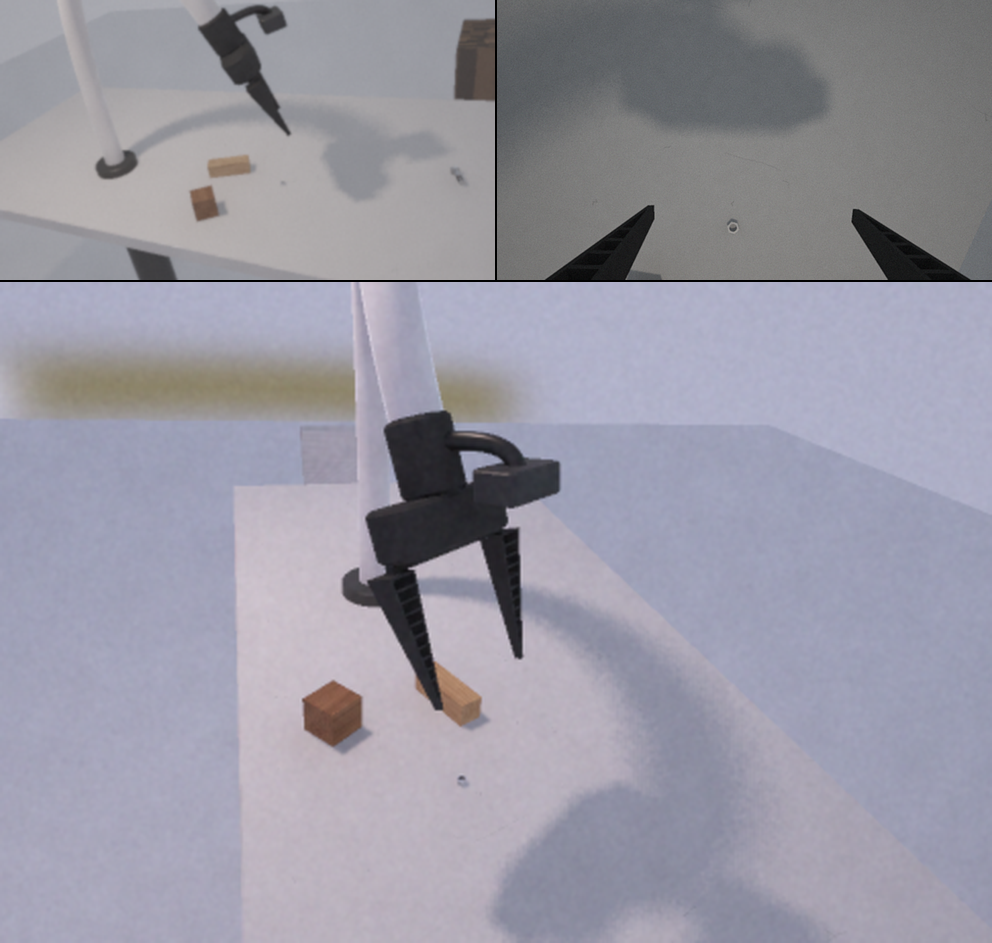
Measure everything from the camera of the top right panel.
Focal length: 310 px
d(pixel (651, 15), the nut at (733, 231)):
23.4 cm.
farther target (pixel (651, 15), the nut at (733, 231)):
Pixel (651, 15).
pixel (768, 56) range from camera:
31.5 cm.
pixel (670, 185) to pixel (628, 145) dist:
5.7 cm.
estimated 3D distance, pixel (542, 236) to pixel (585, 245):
3.9 cm.
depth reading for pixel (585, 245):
27.3 cm.
